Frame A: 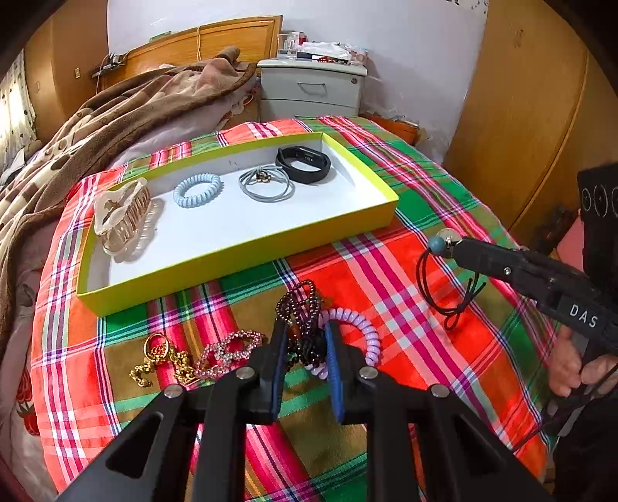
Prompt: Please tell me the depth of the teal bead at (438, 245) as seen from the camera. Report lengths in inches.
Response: Depth: 5.2 inches.

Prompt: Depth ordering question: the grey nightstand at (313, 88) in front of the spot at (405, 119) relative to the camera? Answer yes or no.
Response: yes

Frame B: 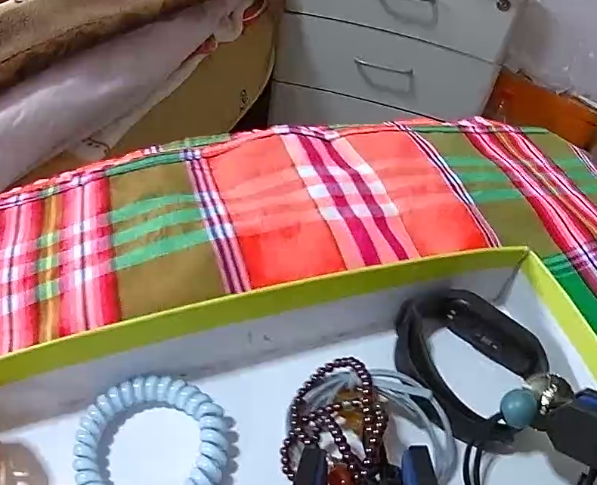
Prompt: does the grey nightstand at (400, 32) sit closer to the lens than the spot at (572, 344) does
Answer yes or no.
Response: no

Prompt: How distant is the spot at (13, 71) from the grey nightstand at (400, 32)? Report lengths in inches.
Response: 23.4 inches or so.

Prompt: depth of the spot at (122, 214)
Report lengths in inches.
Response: Looks like 8.2 inches.

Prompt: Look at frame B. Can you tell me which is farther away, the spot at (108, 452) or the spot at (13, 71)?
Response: My answer is the spot at (13, 71).

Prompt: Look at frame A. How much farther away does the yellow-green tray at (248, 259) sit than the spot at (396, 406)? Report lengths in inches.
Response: That's about 4.2 inches.

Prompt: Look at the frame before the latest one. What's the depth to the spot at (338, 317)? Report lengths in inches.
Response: Looks like 6.2 inches.

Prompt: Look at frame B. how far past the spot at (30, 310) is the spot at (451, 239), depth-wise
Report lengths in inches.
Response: By about 2.0 inches.

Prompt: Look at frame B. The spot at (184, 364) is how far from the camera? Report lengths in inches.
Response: The spot at (184, 364) sits about 6.0 inches away.

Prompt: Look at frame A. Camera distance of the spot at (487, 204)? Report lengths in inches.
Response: Close to 30.0 inches.

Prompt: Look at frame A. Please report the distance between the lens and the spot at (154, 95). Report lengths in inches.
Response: 25.8 inches, roughly.

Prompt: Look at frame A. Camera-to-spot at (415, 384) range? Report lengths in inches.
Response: Roughly 5.2 inches.

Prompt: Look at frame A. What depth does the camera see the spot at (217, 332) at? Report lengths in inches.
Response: I'd estimate 5.8 inches.

